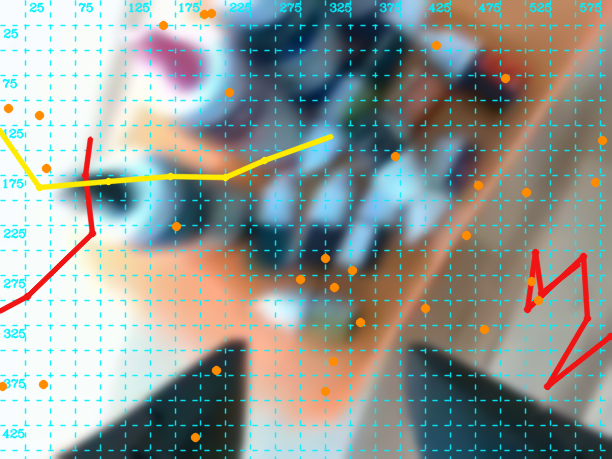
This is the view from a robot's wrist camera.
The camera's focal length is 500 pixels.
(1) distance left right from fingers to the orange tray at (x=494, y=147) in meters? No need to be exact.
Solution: 0.08 m right.
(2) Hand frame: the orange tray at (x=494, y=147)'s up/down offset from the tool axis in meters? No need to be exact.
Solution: 0.04 m up.
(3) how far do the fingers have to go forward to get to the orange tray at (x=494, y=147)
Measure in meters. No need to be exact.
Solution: ~0.12 m.
